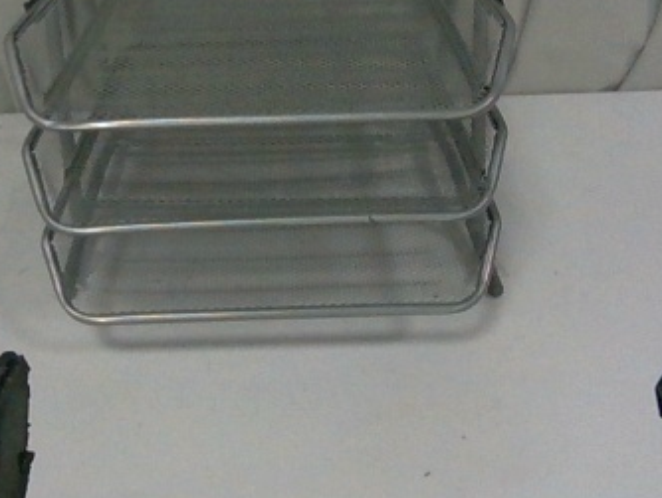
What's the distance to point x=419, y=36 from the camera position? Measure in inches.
22.4 in
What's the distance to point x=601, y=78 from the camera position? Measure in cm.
74.6 cm
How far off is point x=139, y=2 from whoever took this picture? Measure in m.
0.626 m
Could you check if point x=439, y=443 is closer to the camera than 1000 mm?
Yes
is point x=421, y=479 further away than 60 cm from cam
No
